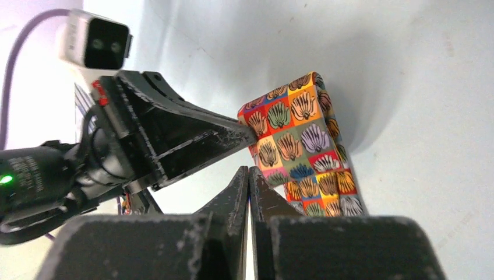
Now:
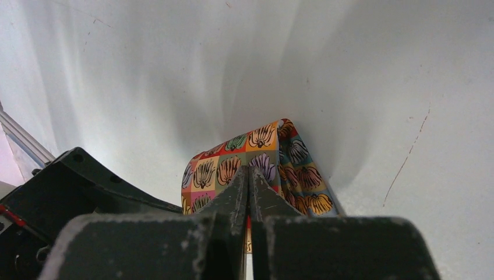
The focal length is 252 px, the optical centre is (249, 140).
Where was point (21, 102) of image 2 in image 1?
hidden
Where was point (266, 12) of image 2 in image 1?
[355, 94]
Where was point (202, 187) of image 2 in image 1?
hidden
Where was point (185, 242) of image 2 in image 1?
on the gripper
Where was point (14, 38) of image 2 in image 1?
hidden
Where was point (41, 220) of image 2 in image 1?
moved
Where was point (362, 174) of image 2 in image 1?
hidden
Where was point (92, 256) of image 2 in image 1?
on the gripper
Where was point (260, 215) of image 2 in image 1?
on the gripper
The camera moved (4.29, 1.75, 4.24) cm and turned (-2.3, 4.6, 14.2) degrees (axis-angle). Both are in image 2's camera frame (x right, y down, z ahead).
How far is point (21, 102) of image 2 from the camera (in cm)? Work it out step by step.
Match in image 1: hidden, so can't triangulate
Depth by eye ≈ 45.1 cm
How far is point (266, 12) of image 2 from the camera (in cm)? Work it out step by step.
Match in image 1: (355, 94)
Lens distortion: small
With the camera's turn undone = (355, 94) rotated by (2.3, -4.6, -14.2) degrees = (318, 63)
Disparity in x = 318 - 266 = 52 px
Pixels from centre = 318 - 249 = 69 px
Depth = (focal length · move right - pixels from centre · move ahead) / disparity = (252 · 4.29 - 69 · 4.24) / 52 = (1081.08 - 292.56) / 52 = 788.52 / 52 = 15.2 cm
